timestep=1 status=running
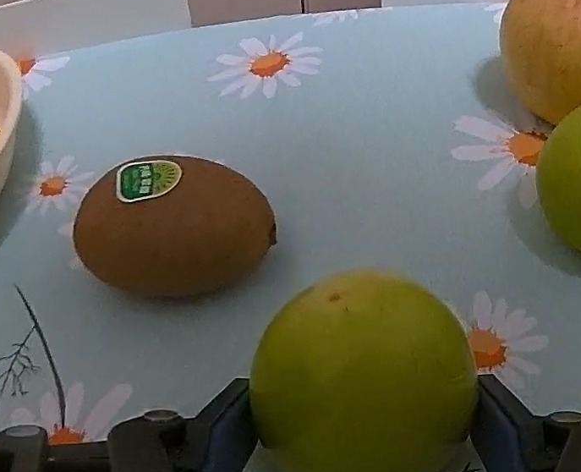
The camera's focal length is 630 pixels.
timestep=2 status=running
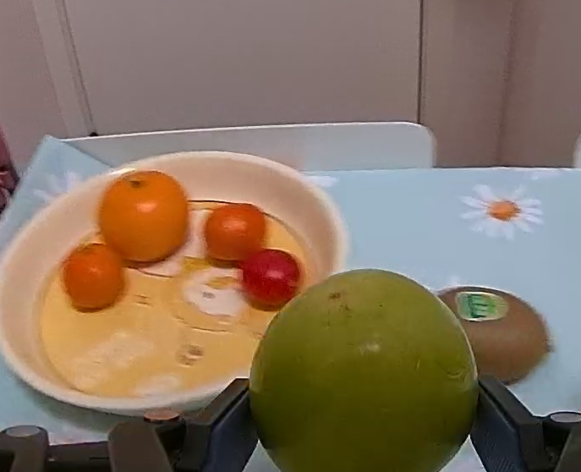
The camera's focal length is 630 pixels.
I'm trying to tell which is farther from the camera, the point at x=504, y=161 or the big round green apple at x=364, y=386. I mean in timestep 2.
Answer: point at x=504, y=161
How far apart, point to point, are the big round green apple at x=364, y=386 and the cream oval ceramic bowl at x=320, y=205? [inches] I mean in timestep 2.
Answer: 9.7
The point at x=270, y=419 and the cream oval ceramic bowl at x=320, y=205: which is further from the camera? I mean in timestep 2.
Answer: cream oval ceramic bowl at x=320, y=205
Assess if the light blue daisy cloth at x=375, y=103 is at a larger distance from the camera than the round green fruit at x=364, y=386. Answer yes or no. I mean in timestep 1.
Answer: yes
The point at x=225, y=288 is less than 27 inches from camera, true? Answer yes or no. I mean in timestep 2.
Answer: yes
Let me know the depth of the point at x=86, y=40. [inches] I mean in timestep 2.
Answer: 51.0
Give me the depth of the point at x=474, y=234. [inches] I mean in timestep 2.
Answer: 14.7
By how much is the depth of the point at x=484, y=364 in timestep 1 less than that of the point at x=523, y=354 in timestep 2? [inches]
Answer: 3.8
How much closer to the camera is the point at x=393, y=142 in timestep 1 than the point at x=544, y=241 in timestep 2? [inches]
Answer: 4.5
